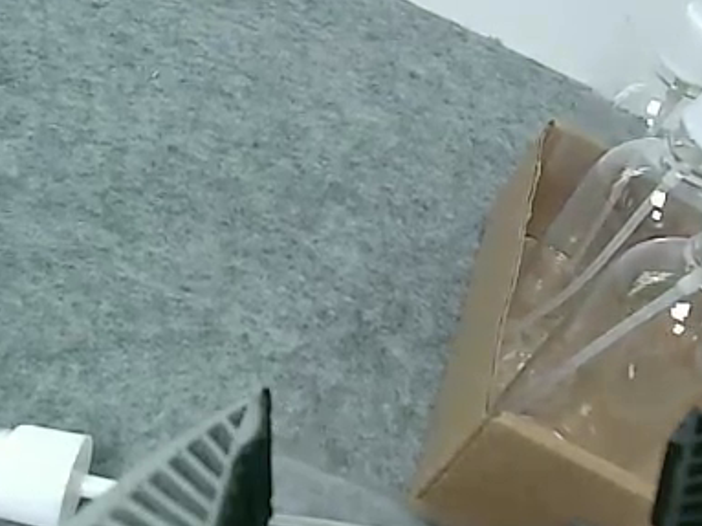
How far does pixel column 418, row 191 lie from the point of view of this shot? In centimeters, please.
Approximately 29.3 cm.
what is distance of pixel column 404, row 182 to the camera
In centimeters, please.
Depth: 29.5 cm.
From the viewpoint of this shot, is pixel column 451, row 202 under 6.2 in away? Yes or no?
No
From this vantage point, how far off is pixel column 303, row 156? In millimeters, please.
The camera is 289 mm from pixel column 303, row 156.
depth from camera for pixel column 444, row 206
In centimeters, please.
Depth: 29.2 cm.
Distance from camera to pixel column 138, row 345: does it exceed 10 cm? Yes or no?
Yes
